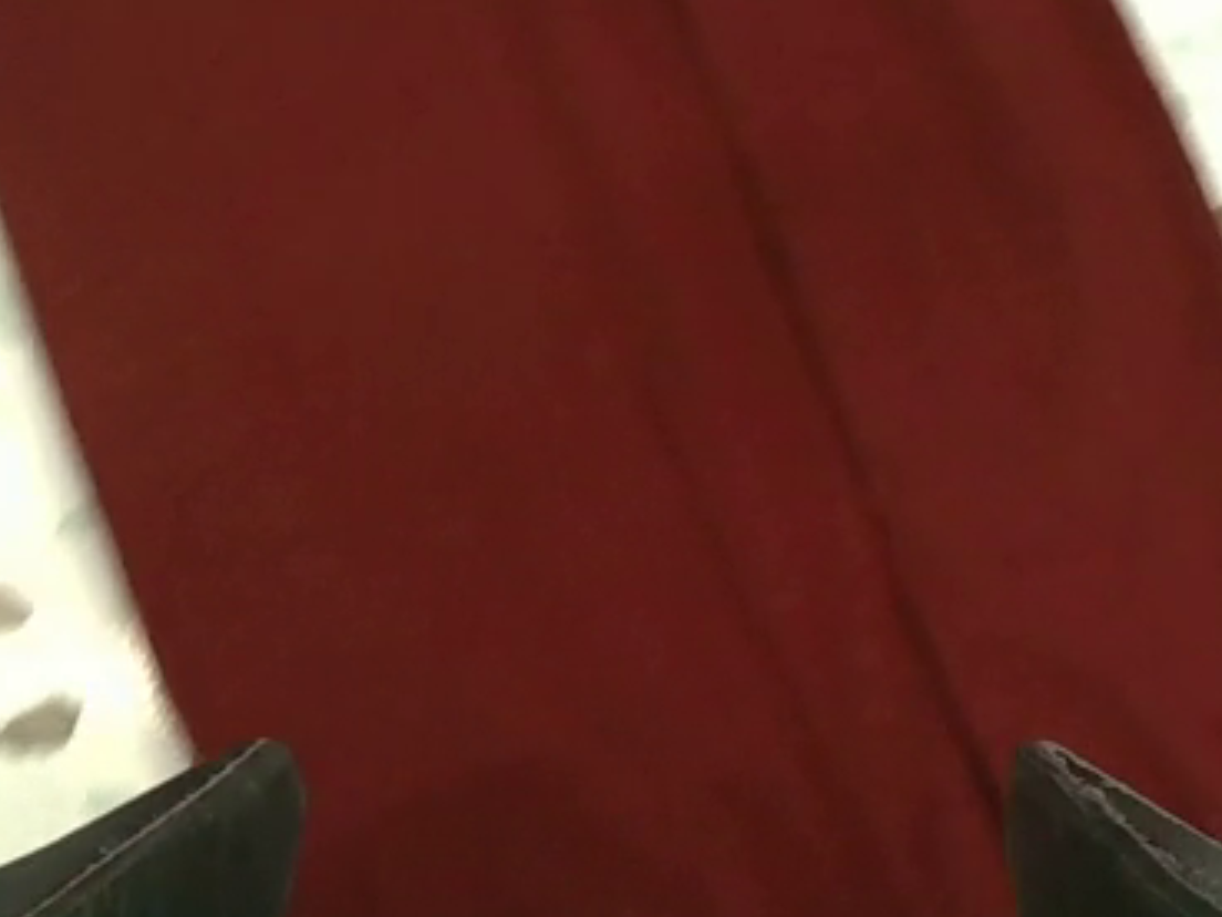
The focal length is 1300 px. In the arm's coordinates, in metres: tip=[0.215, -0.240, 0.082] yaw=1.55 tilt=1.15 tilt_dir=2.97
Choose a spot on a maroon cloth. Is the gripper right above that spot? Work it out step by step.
Maroon cloth: at (672, 383)
Going straight down, the gripper lands at: (522, 820)
Offset right in the image ≈ 0.025 m
Offset up in the image ≈ 0.081 m
Image right, in the arm's axes = (cos(yaw), sin(yaw)) = (cos(1.55), sin(1.55)) = (0.021, 1.000)
Image up, in the arm's axes = (-sin(yaw), cos(yaw)) = (-1.000, 0.021)
Move = offset right × image right + offset up × image up = 0.025 × (0.021, 1.000) + 0.081 × (-1.000, 0.021) = (-0.080, 0.027) m
New position = tip + move = (0.215, -0.240) + (-0.080, 0.027) = (0.135, -0.213) m
Length of the move = √((-0.080)² + 0.027²) = 0.084 m
Lined up (within 0.02 m)? 0.084 ≥ 0.02, so no
